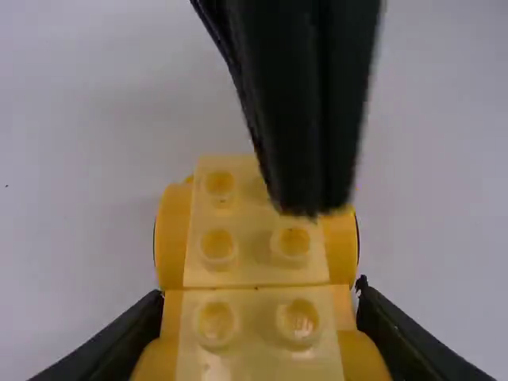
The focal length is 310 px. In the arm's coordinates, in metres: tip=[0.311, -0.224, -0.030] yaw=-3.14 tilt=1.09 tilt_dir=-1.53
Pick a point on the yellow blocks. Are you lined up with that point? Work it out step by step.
Yellow blocks: pixel (252, 266)
Spot straight below the gripper: (262, 305)
Offset right in the picture ≈ 0.000 m
Offset up in the picture ≈ -0.003 m
Picture right, in the arm's axes = (cos(yaw), sin(yaw)) = (cos(-3.14), sin(-3.14)) = (-1.000, -0.002)
Picture up, in the arm's axes = (-sin(yaw), cos(yaw)) = (0.002, -1.000)
Move = offset right × picture right + offset up × picture up = 0.000 × (-1.000, -0.002) + (-0.003) × (0.002, -1.000) = (0.000, 0.003) m
Target = tip + move = (0.311, -0.224) + (0.000, 0.003) = (0.311, -0.221) m
Length of the move = √(0.000² + 0.003²) = 0.003 m
Lined up (within 0.02 m)? 0.003 < 0.02, so yes
